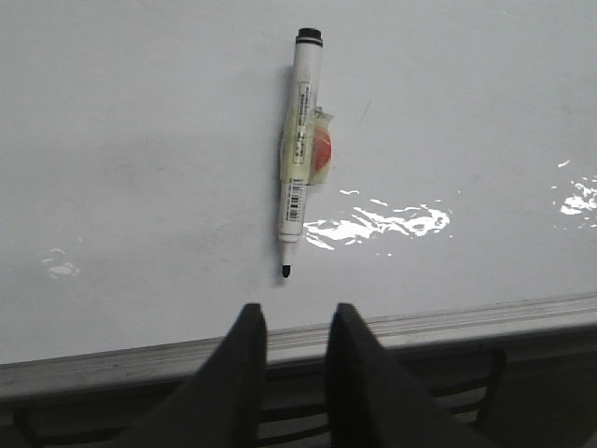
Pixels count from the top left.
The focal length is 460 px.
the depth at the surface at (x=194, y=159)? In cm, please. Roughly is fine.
Roughly 27 centimeters.
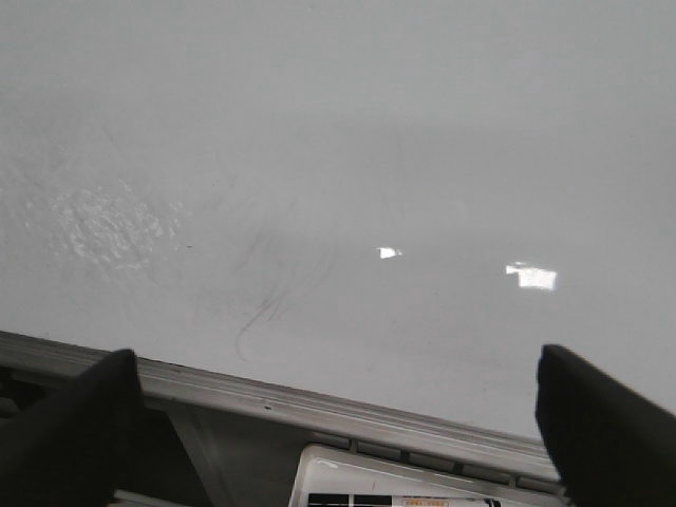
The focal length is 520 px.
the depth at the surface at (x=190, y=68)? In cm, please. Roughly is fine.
Roughly 28 centimeters.
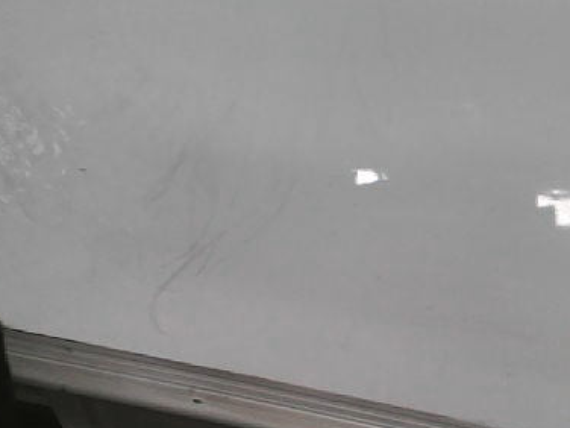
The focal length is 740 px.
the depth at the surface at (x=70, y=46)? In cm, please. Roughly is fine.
Roughly 29 centimeters.
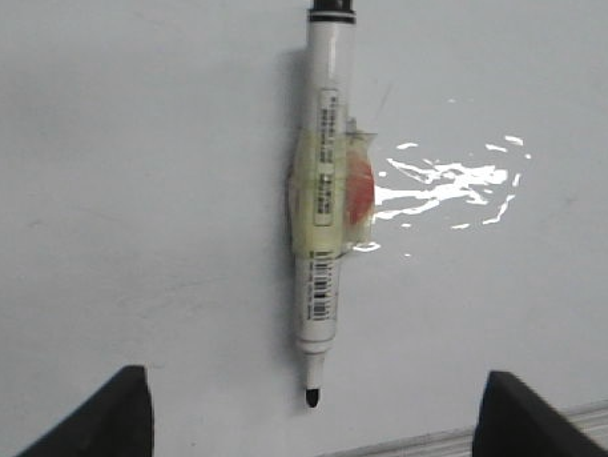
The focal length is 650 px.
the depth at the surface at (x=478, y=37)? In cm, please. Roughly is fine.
Roughly 24 centimeters.
